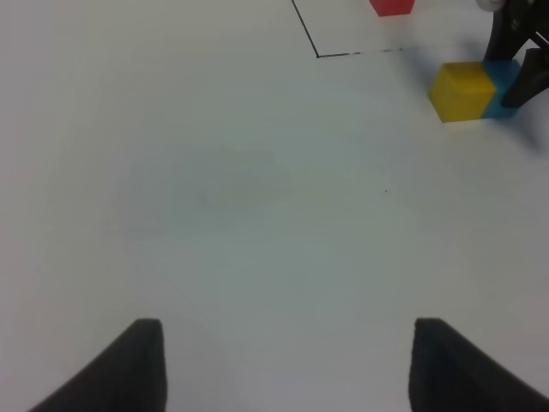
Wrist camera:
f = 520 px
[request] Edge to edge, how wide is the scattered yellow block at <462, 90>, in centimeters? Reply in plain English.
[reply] The width across the scattered yellow block at <462, 90> works out to 5.8 centimeters.
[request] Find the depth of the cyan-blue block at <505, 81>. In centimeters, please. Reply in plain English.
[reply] The z-distance from the camera to the cyan-blue block at <505, 81> is 46.9 centimeters.
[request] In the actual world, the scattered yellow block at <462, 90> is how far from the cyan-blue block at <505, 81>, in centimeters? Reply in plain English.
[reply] Going straight from the scattered yellow block at <462, 90> to the cyan-blue block at <505, 81> covers 4.3 centimeters.
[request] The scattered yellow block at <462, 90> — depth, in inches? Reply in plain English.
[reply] From the viewpoint of this photo, the scattered yellow block at <462, 90> is 18.1 inches away.
